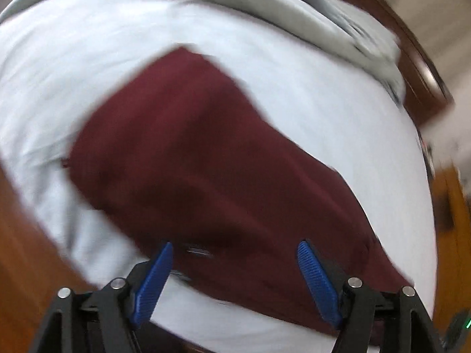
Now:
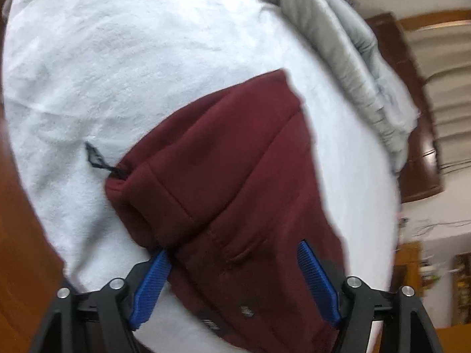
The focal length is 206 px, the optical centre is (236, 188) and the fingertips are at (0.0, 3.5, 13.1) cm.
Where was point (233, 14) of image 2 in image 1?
[144, 25]
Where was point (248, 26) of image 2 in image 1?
[161, 27]
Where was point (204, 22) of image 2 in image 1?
[115, 45]
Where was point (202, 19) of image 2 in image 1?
[113, 44]
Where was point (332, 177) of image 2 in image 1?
[305, 119]
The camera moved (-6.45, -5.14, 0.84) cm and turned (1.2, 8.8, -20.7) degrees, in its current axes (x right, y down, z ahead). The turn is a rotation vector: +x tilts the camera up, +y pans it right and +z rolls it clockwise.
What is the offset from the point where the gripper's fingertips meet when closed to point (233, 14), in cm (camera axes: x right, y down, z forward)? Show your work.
Same point in image 1: (144, 25)
Lens distortion: too large to triangulate
Depth ~ 17.6 cm
Right of the camera ~ -0.3 cm
Down from the camera ~ -20.4 cm
From the fingertips = (right, down, depth) - fingertips = (-0.3, -20.4, 17.6) - (0.0, 3.5, 13.1) = (-0.3, -23.9, 4.5) cm
If I closed now, would that point be between the fingertips? no
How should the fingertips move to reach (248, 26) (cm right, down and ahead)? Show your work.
Same point in image 1: (161, 27)
Lens distortion: too large to triangulate
Depth ~ 19.5 cm
Right of the camera ~ 1.5 cm
Down from the camera ~ -20.0 cm
From the fingertips = (right, down, depth) - fingertips = (1.5, -20.0, 19.5) - (0.0, 3.5, 13.1) = (1.5, -23.5, 6.4) cm
If I closed now, would that point be between the fingertips? no
